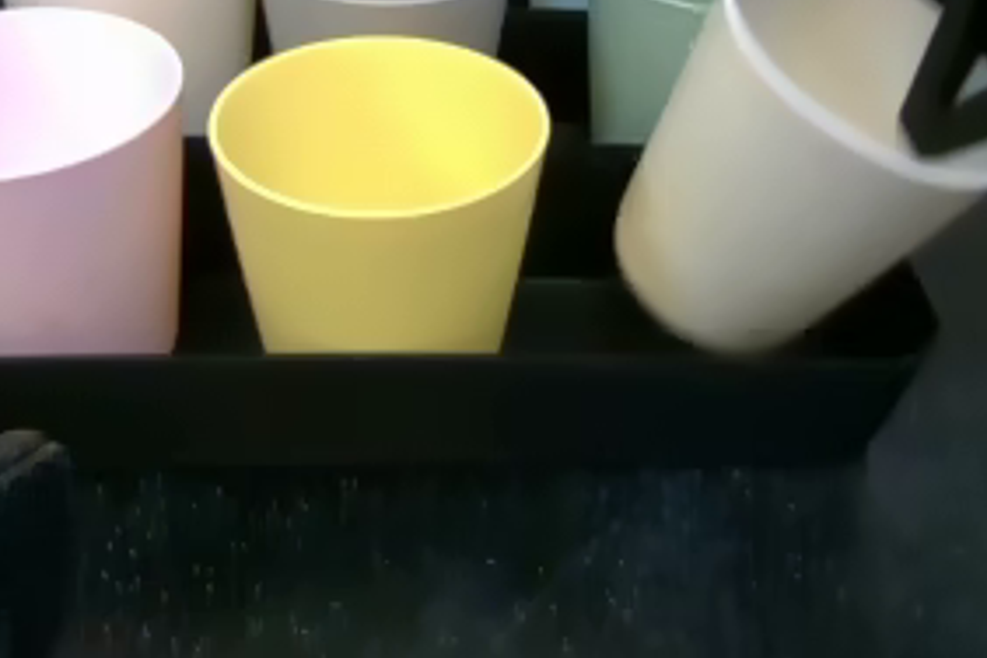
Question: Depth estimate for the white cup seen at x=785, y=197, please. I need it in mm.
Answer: Around 261 millimeters.

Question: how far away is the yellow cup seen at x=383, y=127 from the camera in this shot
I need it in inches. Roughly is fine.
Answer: 12 inches or so.

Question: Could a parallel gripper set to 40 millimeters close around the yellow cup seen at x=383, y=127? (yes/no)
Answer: no

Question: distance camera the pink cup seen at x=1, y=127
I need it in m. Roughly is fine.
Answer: Looks like 0.29 meters.

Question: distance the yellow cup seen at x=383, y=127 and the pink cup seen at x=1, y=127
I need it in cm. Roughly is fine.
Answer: Around 10 centimeters, point to point.

